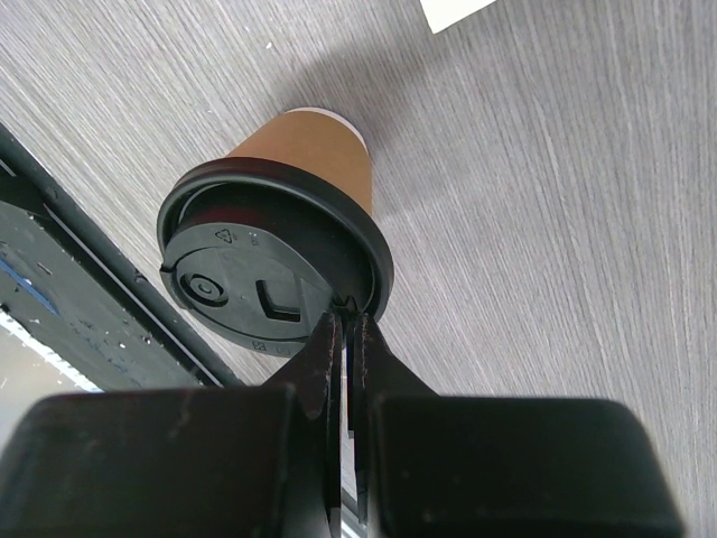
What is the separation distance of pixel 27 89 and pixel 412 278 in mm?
247

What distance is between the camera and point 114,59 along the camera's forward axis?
0.730 feet

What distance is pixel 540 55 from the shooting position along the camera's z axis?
196 mm

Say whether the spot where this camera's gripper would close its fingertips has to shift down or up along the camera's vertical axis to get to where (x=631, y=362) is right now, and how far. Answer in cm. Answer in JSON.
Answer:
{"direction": "down", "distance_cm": 4.9}

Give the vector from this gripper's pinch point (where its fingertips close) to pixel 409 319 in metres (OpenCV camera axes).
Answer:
(0.038, 0.019, 0.163)

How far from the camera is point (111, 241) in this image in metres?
0.323

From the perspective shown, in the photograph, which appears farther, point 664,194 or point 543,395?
point 543,395

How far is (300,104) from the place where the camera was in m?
0.225

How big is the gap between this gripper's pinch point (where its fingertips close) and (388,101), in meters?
0.123

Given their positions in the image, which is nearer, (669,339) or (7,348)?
(669,339)

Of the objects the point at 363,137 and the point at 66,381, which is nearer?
the point at 363,137

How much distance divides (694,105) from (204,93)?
23.8 centimetres

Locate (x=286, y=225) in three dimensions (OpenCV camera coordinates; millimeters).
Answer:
(-22, -13, 132)

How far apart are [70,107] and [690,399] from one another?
0.460 metres

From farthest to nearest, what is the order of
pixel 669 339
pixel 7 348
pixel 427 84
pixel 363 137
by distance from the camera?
pixel 7 348 → pixel 669 339 → pixel 363 137 → pixel 427 84

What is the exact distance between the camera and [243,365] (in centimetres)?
37.3

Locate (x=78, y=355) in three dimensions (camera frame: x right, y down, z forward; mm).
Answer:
(-252, 78, 389)

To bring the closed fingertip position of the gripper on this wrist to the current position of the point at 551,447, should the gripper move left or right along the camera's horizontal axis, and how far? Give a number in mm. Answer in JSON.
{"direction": "right", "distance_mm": 17}

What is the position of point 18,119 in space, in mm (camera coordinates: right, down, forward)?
(-198, -86, 251)

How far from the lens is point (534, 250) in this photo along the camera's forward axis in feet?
0.860

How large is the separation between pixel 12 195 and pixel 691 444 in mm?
548

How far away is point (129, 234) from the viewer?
0.296 meters

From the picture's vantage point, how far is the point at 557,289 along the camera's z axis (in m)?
0.278

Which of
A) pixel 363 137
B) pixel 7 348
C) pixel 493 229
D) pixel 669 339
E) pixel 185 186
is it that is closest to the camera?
pixel 185 186

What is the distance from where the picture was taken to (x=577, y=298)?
28.0cm

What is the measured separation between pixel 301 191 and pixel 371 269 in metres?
0.037

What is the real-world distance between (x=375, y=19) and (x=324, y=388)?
177 millimetres
